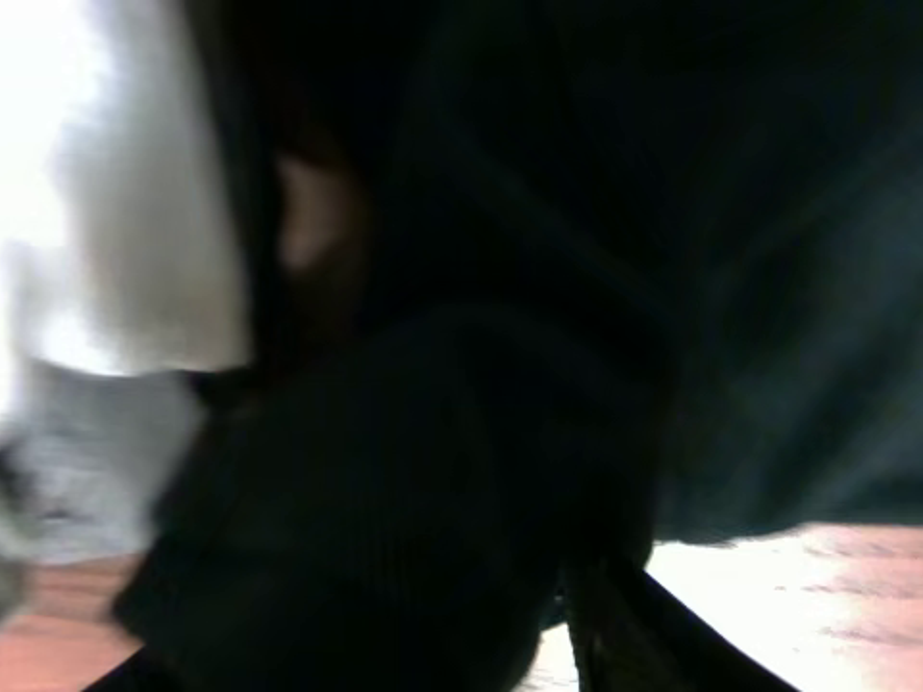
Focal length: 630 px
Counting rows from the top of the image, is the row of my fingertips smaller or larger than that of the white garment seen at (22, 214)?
The row number is larger for the fingertips.
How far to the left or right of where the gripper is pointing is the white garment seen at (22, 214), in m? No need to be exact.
Probably 0.05 m left.
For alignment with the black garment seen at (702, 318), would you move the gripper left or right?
Right, as far as I can tell.
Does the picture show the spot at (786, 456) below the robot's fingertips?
No.
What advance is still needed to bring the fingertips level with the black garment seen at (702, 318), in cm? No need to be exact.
Still 3 cm.
